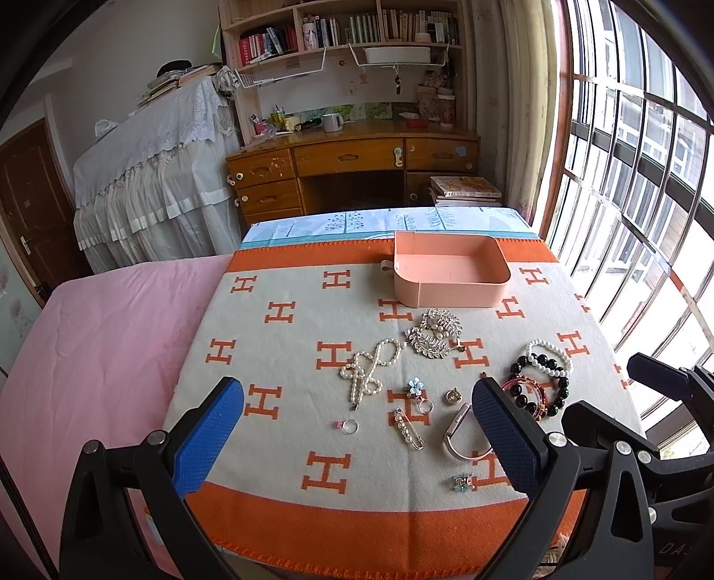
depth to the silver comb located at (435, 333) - 357 mm
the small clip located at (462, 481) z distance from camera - 215 mm
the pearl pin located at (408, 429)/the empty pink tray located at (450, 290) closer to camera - The pearl pin
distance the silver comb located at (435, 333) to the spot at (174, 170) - 1427 mm
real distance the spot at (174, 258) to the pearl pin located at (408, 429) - 1636 mm
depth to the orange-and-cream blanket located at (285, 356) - 356 mm
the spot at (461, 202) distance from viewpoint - 911 mm
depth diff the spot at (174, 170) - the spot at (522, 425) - 977 mm
